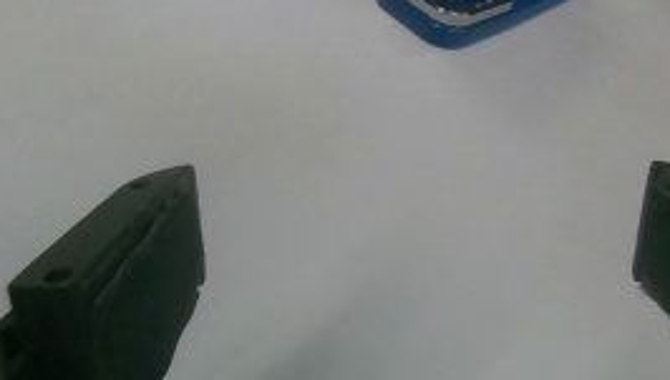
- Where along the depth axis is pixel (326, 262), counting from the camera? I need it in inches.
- 6.9in.
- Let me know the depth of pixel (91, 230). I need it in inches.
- 3.0in.
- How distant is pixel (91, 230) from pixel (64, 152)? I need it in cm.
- 13.2cm.
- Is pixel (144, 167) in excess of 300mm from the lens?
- No.
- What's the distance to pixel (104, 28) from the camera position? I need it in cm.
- 23.7cm.
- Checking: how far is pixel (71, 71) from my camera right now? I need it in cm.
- 21.7cm.
